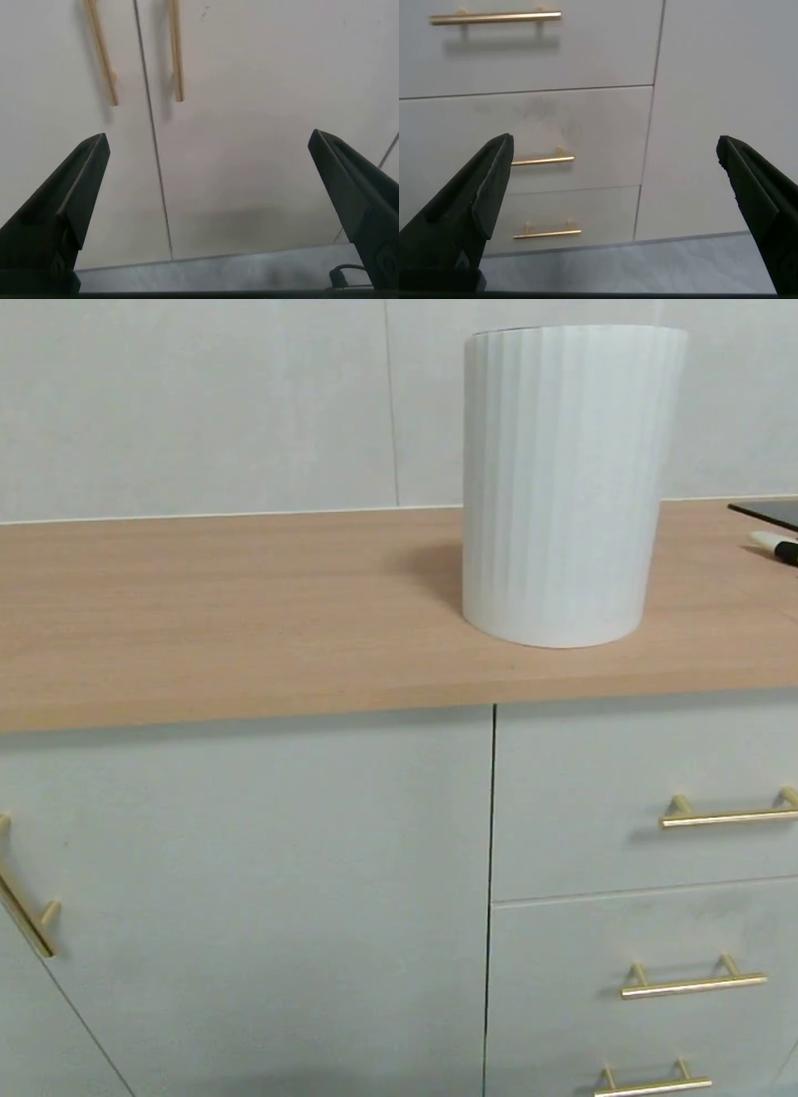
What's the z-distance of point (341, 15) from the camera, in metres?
0.293 m
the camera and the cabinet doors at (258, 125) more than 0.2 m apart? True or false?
true
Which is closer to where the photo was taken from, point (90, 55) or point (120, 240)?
point (90, 55)
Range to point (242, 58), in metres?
0.307 m
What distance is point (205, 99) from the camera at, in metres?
0.336 m
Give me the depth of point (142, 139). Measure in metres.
0.363 m
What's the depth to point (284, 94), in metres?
0.350 m
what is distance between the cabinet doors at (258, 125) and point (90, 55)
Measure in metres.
0.229 m
